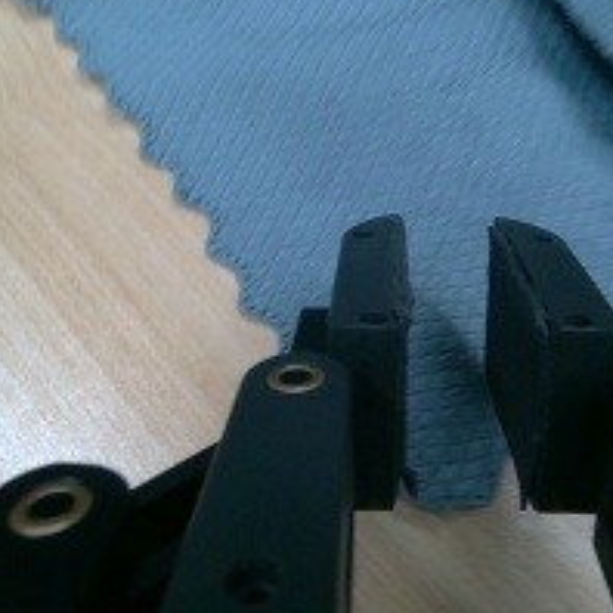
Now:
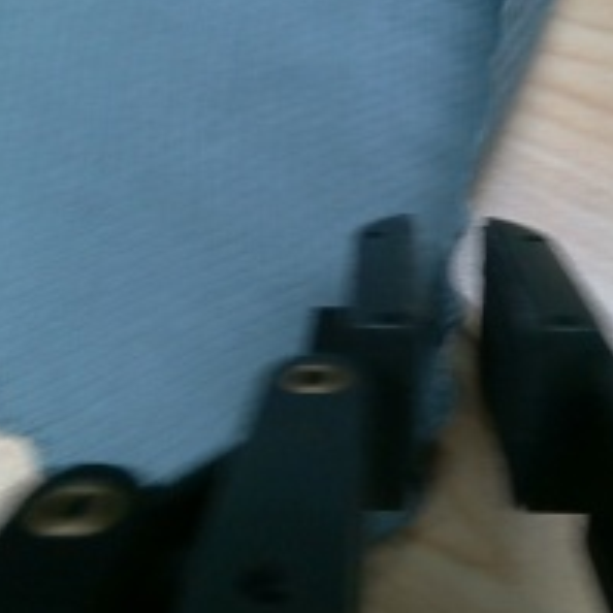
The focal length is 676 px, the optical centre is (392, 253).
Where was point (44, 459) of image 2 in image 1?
hidden
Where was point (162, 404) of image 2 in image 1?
hidden
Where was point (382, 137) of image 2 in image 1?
[609, 171]
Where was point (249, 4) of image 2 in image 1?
[495, 33]
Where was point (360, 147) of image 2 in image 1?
[587, 176]
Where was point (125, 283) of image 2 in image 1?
hidden
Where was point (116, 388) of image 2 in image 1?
hidden
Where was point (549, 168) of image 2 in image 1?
out of view
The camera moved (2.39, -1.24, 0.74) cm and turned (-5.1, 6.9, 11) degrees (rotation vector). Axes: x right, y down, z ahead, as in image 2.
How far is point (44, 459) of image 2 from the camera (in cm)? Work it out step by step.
Same point in image 1: hidden, so can't triangulate
Estimated depth ≈ 10.3 cm
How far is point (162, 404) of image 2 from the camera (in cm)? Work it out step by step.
Same point in image 1: hidden, so can't triangulate
Estimated depth ≈ 10.4 cm
